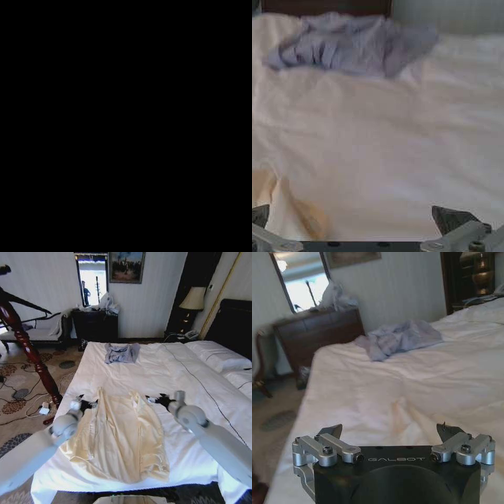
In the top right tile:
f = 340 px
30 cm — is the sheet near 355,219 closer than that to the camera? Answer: No
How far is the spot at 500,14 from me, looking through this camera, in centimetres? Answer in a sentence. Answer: In this image, the depth of the spot at 500,14 is roughly 329.9 cm.
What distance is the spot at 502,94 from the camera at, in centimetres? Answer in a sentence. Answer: In this image, the depth of the spot at 502,94 is roughly 93.2 cm.
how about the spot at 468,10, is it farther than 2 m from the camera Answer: Yes
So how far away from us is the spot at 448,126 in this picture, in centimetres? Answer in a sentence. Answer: The spot at 448,126 appears at a camera distance of 73.8 cm.
